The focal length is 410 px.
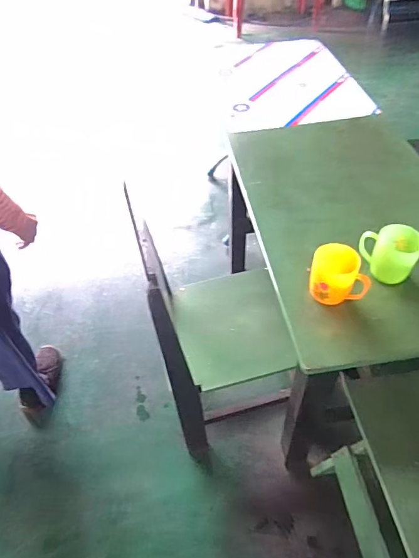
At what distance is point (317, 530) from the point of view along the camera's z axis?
1077 millimetres

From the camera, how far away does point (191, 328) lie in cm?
108.7

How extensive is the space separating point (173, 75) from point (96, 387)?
1448 mm

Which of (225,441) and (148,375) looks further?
(148,375)

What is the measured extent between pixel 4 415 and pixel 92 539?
19.23 inches

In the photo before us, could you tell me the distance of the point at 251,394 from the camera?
1222 mm

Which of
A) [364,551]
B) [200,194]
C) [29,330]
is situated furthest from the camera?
[200,194]

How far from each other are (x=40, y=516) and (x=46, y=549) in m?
0.086

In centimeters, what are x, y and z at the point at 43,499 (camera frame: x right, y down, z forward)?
(-48.1, 63.9, 119.8)

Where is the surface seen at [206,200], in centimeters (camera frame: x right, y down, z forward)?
(-1.5, -40.5, 212.3)

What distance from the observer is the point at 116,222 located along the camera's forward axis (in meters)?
2.051

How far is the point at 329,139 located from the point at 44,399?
3.670ft

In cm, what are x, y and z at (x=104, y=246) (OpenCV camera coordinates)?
(-50.9, -16.0, 200.3)

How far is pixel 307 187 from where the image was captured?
1.057m

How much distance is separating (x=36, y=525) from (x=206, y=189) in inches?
62.14

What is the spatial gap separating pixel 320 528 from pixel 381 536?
0.195m

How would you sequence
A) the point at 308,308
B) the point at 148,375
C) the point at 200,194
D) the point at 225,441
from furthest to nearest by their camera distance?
1. the point at 200,194
2. the point at 148,375
3. the point at 225,441
4. the point at 308,308

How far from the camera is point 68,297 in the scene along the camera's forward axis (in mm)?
1625

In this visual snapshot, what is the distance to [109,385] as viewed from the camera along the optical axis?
1.372 m

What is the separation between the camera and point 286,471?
3.842ft

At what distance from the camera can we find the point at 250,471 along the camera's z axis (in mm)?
1190

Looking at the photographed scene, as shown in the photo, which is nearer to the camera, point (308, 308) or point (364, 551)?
point (308, 308)

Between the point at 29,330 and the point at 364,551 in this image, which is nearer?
the point at 364,551
